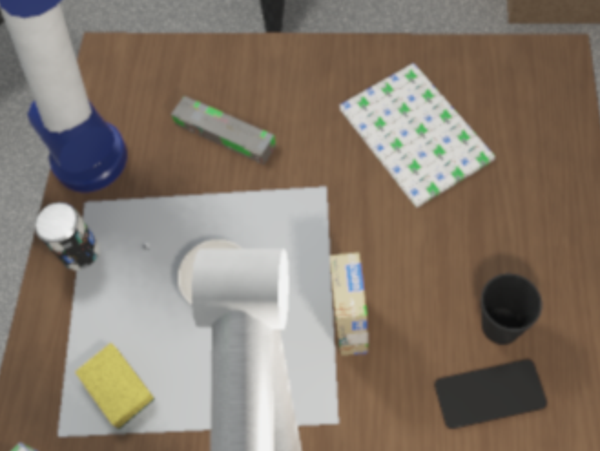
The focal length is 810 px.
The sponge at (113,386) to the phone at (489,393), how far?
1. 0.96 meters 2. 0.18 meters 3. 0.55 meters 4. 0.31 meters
3. 0.55 meters

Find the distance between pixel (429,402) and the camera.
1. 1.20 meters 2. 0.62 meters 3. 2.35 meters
1. 1.20 meters

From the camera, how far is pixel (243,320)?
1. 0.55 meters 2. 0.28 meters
1. 0.55 meters

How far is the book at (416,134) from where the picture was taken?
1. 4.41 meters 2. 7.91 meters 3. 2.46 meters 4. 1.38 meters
4. 1.38 meters

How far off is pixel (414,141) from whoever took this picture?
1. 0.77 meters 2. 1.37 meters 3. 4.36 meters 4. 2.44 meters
2. 1.37 meters

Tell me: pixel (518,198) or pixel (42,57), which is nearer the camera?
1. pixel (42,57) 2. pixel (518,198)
1. pixel (42,57)

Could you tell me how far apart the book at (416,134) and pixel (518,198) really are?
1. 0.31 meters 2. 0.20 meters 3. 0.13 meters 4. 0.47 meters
2. 0.20 meters

